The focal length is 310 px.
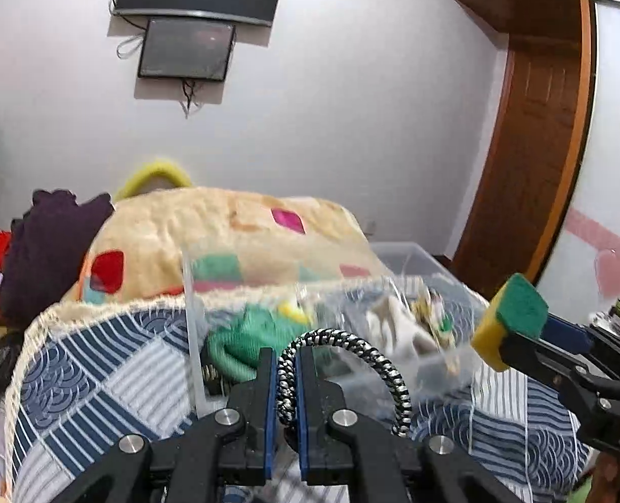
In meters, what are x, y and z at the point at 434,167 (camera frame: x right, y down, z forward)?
(0.866, -0.593, 1.994)

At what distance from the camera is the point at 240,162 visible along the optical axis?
1.492m

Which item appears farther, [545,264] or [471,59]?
[471,59]

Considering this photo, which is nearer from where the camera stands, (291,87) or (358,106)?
(291,87)

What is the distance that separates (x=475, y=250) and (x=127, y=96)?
2.424 m

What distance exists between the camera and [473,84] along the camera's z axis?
5.893 ft

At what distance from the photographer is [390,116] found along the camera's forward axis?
168.7 centimetres

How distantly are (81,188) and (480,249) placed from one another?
8.419 ft

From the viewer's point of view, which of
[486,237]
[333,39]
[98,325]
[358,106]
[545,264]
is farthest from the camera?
[486,237]

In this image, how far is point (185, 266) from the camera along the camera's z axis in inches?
9.13

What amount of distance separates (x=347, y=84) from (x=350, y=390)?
1.670m

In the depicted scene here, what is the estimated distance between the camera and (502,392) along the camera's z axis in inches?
10.09

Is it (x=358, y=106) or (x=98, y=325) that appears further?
(x=358, y=106)

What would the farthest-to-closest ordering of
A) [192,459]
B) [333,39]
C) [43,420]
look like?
[333,39], [43,420], [192,459]

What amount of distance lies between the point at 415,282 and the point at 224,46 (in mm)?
1322

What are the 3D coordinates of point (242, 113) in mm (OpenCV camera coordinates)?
(-315, -672, 1379)

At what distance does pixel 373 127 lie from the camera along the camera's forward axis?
168.3cm

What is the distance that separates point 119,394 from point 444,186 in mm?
2306

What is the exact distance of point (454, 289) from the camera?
0.980ft

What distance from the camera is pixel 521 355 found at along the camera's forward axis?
0.126m

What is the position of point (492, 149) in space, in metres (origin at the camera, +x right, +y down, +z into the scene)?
(1.383, -0.793, 1.983)

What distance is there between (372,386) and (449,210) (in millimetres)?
2353

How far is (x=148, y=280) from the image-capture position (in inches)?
20.51
